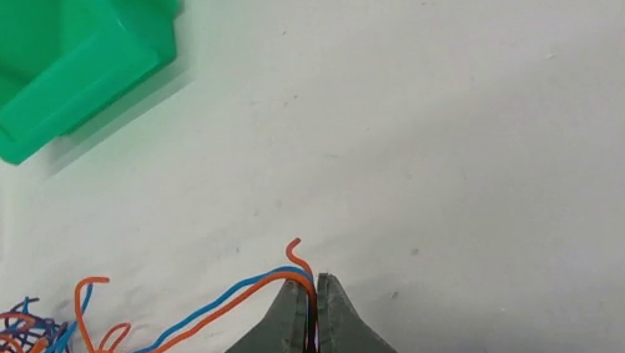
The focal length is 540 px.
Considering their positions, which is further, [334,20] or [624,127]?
[334,20]

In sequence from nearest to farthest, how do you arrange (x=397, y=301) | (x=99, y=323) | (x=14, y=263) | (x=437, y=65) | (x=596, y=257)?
(x=596, y=257)
(x=397, y=301)
(x=437, y=65)
(x=99, y=323)
(x=14, y=263)

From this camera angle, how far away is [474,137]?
189mm

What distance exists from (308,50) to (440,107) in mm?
75

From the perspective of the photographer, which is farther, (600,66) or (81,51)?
(81,51)

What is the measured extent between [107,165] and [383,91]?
0.555 ft

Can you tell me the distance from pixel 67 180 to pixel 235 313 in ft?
0.523

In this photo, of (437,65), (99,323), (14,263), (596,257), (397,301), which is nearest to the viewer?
(596,257)

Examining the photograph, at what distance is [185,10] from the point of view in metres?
0.308

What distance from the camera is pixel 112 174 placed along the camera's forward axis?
0.975ft

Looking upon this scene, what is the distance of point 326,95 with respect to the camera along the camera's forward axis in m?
0.233

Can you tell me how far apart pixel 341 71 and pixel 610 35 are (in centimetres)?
10.2

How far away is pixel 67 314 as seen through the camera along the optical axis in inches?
11.06

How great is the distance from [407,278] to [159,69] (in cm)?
18.7

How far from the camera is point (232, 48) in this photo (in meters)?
0.276

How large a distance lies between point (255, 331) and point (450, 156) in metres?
0.116

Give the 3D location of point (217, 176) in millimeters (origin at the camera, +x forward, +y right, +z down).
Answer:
(253, -45, 0)

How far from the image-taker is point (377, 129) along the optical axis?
213 mm

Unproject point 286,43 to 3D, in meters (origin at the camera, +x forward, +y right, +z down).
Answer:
(0.256, -0.013, -0.062)

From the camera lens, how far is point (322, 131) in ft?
0.746

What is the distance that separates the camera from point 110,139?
1.011 ft

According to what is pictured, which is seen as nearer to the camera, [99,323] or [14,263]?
[99,323]

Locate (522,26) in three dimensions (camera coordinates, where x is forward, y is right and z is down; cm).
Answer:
(19.3, 7.4, -5.3)
